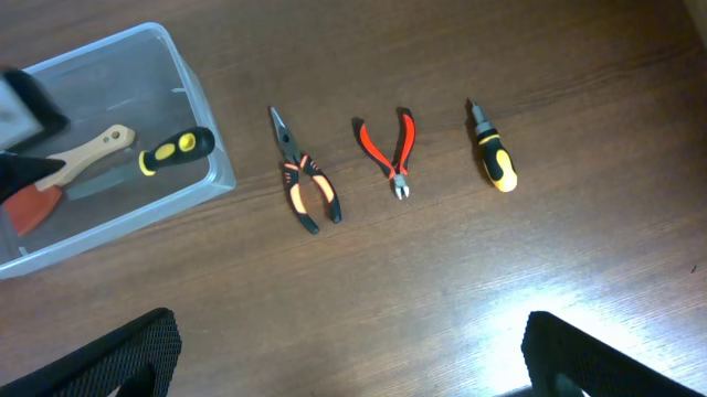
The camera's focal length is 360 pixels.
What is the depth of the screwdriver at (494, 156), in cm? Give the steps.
Physical span ≈ 11.1 cm
Edge pixels: (471, 109), (510, 189)
Span in the image = √((510 − 471)² + (189 − 109)²) = 89 px
Depth = focal length × physical span / span in the image = 360 × 11.1 / 89 = 44.9 cm
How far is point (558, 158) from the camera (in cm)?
44.7
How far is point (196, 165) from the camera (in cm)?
45.3
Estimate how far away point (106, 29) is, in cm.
48.1
